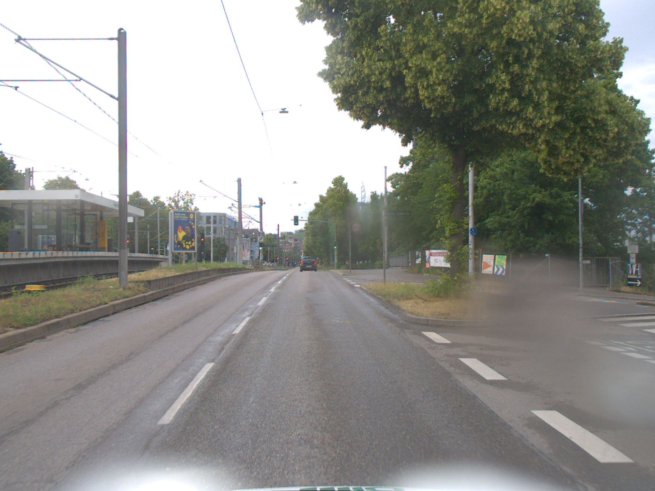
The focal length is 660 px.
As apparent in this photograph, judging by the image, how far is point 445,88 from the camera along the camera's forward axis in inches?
567

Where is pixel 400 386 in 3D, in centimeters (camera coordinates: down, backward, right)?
(146, -723, 80)

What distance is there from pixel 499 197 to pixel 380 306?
80.8ft

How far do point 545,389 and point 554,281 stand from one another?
91.6ft

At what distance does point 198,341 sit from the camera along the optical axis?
10684 mm

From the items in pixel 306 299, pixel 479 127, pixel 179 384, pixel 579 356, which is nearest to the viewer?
pixel 179 384

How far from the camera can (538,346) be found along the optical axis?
10292 millimetres

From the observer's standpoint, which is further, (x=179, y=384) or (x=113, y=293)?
(x=113, y=293)

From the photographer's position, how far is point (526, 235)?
115ft

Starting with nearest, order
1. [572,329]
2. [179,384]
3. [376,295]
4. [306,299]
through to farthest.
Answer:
[179,384] < [572,329] < [306,299] < [376,295]

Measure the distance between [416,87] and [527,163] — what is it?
21362mm

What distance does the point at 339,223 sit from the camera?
7972cm

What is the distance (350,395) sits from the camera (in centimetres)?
677

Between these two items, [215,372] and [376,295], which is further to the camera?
[376,295]

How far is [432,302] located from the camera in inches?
617

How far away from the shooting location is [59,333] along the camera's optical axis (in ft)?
38.0

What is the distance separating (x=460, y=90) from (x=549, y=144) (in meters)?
2.47

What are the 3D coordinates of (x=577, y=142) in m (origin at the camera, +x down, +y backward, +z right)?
(-2.34, -15.77, 5.94)

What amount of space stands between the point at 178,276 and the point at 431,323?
14148mm

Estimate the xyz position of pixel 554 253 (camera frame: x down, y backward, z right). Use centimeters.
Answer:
(36, -3381, 1155)

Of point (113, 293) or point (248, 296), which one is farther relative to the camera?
point (248, 296)

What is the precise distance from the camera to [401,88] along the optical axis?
15.5 meters

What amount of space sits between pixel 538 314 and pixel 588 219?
22.5m
